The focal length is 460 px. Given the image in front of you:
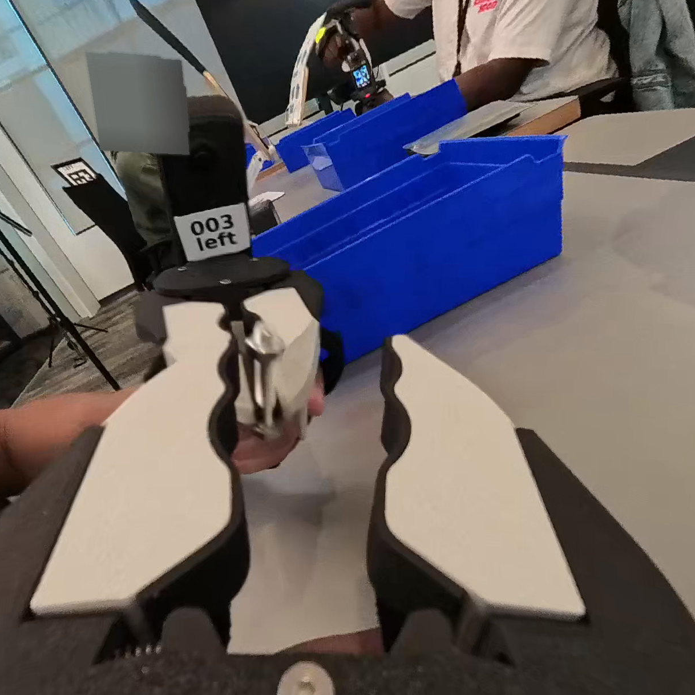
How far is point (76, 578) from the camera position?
0.194 feet

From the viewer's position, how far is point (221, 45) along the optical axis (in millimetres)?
3363

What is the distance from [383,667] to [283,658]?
1.1 centimetres

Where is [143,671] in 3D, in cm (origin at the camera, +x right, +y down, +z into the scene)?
(-2.3, 3.6, 4.7)

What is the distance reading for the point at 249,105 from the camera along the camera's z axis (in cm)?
358.6

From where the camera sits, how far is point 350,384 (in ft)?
1.307

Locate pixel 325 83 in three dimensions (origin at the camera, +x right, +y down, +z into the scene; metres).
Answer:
(-0.199, -1.951, 3.561)

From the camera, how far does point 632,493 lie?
0.750ft

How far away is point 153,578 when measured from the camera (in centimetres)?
6.0

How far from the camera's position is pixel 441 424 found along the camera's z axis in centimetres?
9.4

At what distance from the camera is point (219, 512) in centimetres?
7.1

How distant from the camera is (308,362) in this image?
0.564ft

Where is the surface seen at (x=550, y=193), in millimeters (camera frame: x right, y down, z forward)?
(170, -129, 418)
